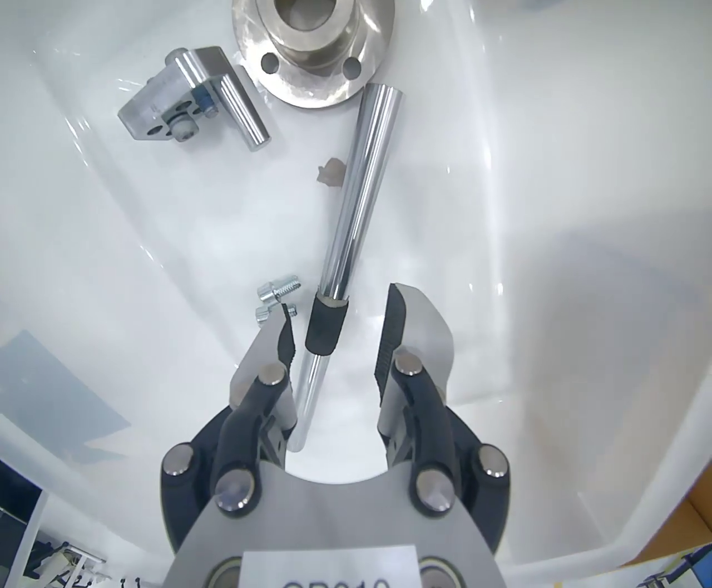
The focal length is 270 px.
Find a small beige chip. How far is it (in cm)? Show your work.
Pixel: (331, 169)
Edges: (329, 186), (334, 157)
Apparent size = sqrt((334 - 329)^2 + (186 - 157)^2) = 29 px
Physical size ≈ 1.3 cm
Distance = focal length * physical size / apparent size = 270 * 1.3 / 29 = 12.1 cm
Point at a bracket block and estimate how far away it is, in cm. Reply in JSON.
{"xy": [189, 106], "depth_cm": 9.3}
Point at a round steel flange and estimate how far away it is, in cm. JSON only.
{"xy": [315, 45], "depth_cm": 8.9}
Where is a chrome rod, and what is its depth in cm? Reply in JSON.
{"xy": [360, 185], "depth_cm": 11.4}
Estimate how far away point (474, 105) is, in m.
0.106
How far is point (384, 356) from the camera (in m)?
0.103
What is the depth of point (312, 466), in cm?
24.6
